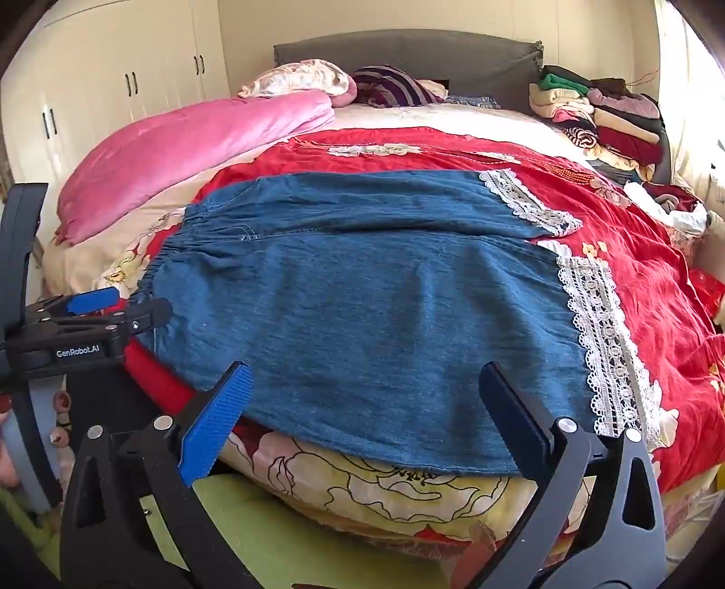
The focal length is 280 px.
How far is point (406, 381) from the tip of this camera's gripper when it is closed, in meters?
0.053

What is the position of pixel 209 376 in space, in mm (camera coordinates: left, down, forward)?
(118, 67, 184)

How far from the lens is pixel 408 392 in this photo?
0.166 m

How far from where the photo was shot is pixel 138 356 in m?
0.203

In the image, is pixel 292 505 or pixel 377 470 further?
pixel 292 505

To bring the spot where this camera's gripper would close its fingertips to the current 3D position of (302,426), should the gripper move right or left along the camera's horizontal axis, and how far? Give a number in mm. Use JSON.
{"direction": "left", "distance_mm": 39}

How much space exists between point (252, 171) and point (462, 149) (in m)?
0.453

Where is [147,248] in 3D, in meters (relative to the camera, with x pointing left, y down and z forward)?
(0.316, -0.060, 0.320)

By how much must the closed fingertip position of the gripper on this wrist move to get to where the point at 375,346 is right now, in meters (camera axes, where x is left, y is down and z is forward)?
(-0.008, 0.003, 0.061)

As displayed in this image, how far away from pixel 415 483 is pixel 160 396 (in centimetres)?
21.6

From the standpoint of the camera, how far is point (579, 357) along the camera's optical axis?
15.8 centimetres

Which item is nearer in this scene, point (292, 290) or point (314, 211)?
point (292, 290)

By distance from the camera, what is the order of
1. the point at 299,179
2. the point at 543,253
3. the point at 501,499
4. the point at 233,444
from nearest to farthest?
the point at 501,499
the point at 233,444
the point at 543,253
the point at 299,179

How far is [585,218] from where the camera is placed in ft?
0.950

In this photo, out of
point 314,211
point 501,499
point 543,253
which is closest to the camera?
point 501,499

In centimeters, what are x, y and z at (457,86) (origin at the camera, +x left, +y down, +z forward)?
(-68.3, -144.4, 151.7)

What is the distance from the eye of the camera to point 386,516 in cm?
13.5

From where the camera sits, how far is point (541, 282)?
21.8 centimetres

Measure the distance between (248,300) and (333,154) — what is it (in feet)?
1.325

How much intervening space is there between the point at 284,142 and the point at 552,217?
2.066ft

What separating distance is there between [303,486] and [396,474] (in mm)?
67

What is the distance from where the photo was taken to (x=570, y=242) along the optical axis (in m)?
0.256

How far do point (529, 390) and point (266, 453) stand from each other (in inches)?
7.24

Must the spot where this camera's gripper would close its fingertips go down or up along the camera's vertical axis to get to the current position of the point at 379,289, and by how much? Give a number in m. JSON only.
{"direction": "up", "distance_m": 0.036}

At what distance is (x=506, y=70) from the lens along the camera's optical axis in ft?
4.287

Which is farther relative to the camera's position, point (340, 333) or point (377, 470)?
point (340, 333)

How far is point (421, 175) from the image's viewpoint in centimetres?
39.9
